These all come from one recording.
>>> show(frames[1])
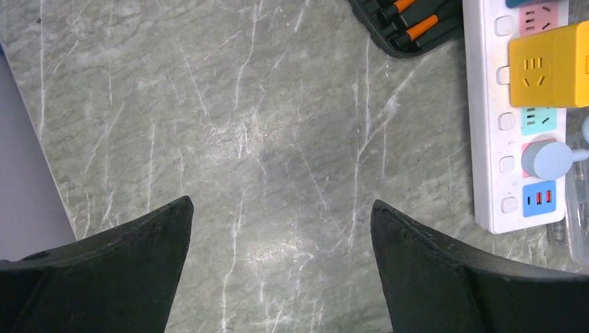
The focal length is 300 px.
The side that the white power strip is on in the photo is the right.
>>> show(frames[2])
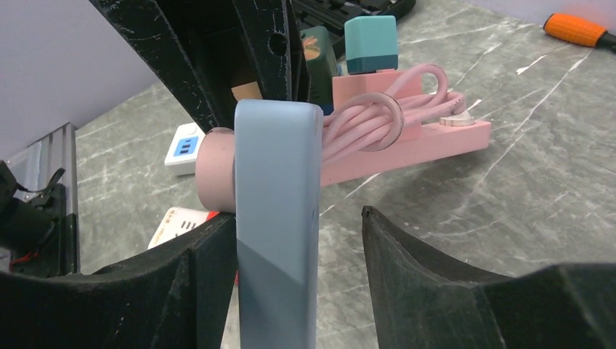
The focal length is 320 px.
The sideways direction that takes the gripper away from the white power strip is right.
